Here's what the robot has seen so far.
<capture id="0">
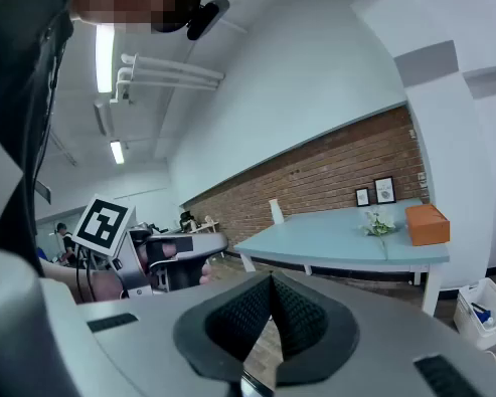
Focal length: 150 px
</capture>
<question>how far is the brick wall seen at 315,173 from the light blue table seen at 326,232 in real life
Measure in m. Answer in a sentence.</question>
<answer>It's about 0.70 metres.</answer>
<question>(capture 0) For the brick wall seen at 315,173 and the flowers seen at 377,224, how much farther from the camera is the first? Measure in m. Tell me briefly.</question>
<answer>Roughly 0.81 metres.</answer>
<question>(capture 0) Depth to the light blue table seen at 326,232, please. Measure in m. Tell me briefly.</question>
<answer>Looks like 0.81 metres.</answer>
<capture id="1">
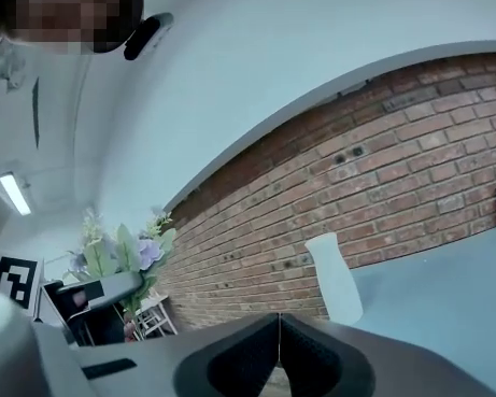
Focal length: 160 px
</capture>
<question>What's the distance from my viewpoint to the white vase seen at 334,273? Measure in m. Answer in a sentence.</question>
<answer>It's 0.30 metres away.</answer>
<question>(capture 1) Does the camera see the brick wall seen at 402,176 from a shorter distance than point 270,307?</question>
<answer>yes</answer>
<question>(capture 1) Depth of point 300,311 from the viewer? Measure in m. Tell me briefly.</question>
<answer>0.68 metres.</answer>
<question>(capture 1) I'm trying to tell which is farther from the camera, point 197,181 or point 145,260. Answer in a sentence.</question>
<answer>Point 197,181 is deeper.</answer>
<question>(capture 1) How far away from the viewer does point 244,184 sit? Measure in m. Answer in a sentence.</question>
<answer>I'd estimate 0.83 metres.</answer>
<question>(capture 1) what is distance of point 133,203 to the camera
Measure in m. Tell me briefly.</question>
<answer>Maybe 1.46 metres.</answer>
